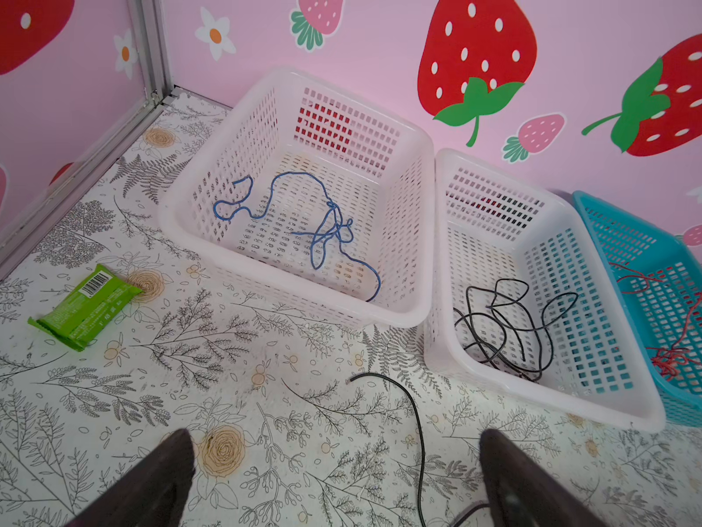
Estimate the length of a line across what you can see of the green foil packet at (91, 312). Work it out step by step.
Actual size ~ 4.5 cm
Edge pixels: (71, 292), (105, 326)
Apparent size = sqrt((105 - 71)**2 + (326 - 292)**2) = 48 px
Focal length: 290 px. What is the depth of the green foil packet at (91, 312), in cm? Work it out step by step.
Depth = focal length * actual size / apparent size = 290 * 4.5 / 48 = 27.2 cm
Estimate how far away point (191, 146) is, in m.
0.446
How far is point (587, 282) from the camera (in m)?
0.423
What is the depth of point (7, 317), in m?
0.269
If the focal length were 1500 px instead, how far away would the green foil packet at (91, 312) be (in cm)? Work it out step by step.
Depth = focal length * actual size / apparent size = 1500 * 4.5 / 48 = 140.6 cm
